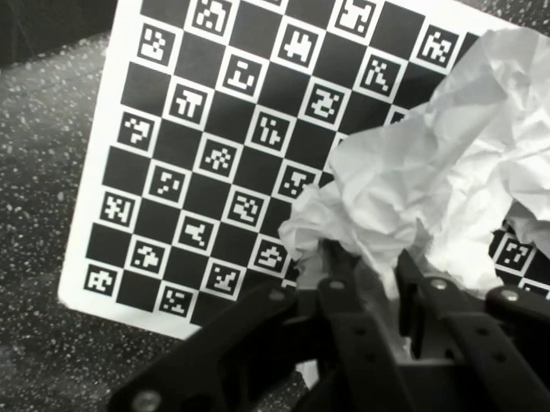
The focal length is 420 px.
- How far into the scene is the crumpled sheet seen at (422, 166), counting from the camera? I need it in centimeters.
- 14.3cm
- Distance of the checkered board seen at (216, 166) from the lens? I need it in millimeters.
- 204mm
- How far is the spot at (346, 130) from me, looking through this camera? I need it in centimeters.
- 20.0cm
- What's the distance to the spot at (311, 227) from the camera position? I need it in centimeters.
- 16.1cm
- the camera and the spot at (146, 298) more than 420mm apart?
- Nope
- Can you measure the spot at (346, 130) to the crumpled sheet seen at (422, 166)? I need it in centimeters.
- 6.4cm
